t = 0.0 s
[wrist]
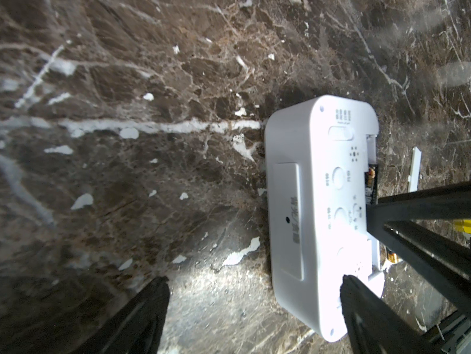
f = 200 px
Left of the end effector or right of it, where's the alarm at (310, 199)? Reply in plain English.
Aligning the TCP with the alarm at (310, 199) requires a shift to the right.
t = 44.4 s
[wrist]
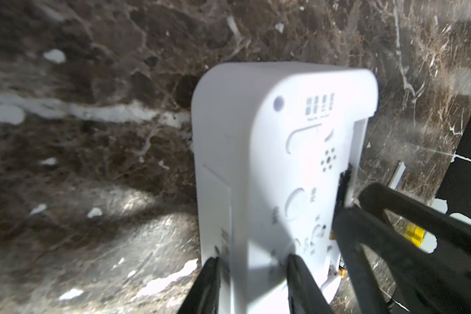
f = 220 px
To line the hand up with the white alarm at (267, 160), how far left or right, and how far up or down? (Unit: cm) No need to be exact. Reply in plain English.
The sideways and vertical offset from the gripper's axis to the white alarm at (267, 160) is 1 cm to the right and 5 cm up.
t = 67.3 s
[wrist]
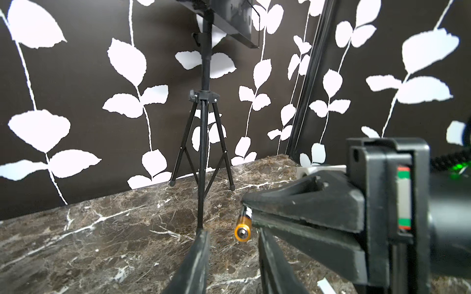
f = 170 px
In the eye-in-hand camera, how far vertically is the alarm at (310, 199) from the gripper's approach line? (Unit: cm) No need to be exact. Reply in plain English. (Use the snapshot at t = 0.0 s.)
The gripper's vertical error to the alarm at (310, 199), expressed in its own frame, is 3 cm up.
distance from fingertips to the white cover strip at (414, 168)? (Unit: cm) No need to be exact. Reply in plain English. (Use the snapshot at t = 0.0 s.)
The gap from the gripper tips to the white cover strip at (414, 168) is around 31 cm.
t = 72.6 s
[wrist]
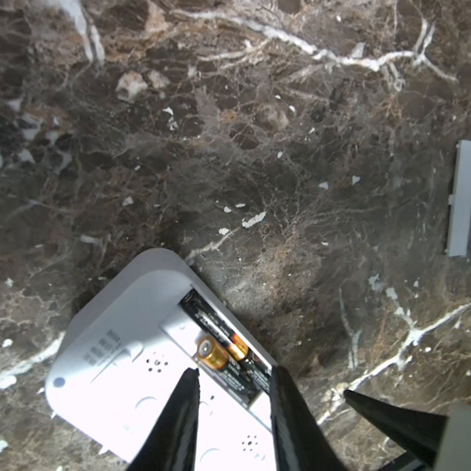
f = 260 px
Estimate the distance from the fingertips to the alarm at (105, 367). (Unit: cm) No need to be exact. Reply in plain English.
The gap from the gripper tips to the alarm at (105, 367) is around 6 cm.
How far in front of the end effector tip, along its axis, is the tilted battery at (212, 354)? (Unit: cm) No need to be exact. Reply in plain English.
Counting only the direction the gripper points, the tilted battery at (212, 354) is ahead of the jaw tips by 2 cm.
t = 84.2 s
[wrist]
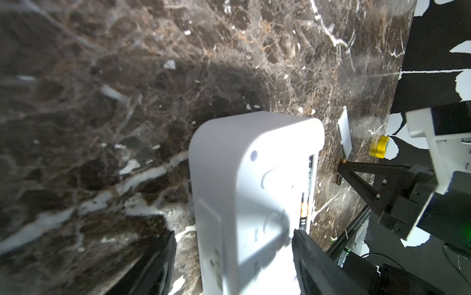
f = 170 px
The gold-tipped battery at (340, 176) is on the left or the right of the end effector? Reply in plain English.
Relative to the end effector, the gold-tipped battery at (340, 176) falls on the right.
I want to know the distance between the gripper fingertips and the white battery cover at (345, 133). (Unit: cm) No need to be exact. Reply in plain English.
The straight-line distance between the gripper tips and the white battery cover at (345, 133) is 25 cm.
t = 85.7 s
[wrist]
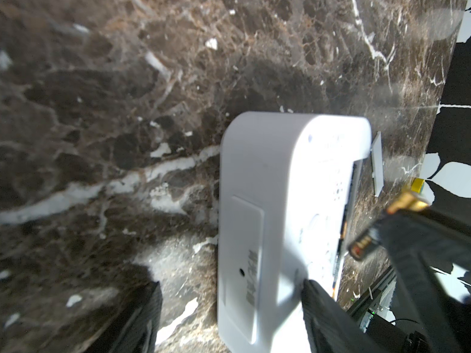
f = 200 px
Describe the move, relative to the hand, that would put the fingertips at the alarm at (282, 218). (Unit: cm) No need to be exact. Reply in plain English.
For the tool tip to get to the alarm at (282, 218), move it 2 cm to the right, 4 cm up and 0 cm back.
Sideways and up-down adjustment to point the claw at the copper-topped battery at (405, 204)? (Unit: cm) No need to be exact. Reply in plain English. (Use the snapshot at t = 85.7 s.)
To aim the arm at the copper-topped battery at (405, 204), jog it 8 cm to the right and 3 cm up.
